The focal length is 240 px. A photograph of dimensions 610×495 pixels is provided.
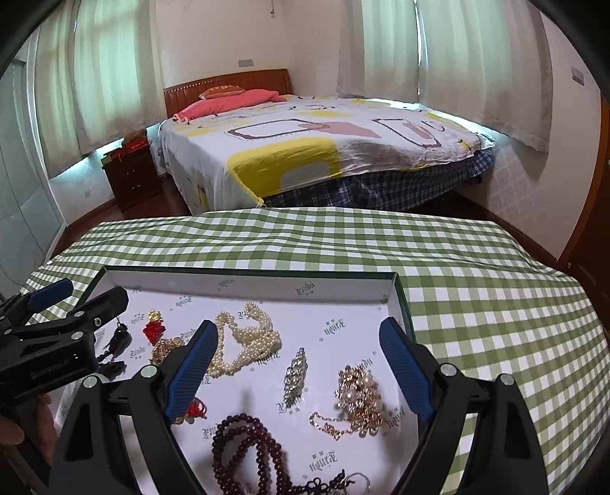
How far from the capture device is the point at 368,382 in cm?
14.3

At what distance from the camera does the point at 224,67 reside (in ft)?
5.58

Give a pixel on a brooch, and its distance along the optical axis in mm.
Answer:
(296, 368), 163 mm

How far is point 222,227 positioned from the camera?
0.34 meters

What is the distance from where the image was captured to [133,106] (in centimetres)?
137.4

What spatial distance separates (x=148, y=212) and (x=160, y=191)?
0.34 meters

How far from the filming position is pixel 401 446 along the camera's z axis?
0.11 metres

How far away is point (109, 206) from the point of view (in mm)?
1789

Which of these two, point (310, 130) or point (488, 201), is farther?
point (488, 201)

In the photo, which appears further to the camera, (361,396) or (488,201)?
(488,201)

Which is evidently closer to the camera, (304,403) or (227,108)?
(304,403)

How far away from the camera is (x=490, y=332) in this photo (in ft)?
0.53

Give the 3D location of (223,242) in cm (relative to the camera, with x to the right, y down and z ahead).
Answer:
(-9.7, -2.6, 29.6)

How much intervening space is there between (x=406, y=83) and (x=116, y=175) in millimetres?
2323

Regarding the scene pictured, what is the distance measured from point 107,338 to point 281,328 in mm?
197

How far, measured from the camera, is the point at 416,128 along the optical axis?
2.364 feet

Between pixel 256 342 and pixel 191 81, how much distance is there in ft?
8.27

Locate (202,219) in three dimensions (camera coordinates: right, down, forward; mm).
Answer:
(-154, -70, 356)
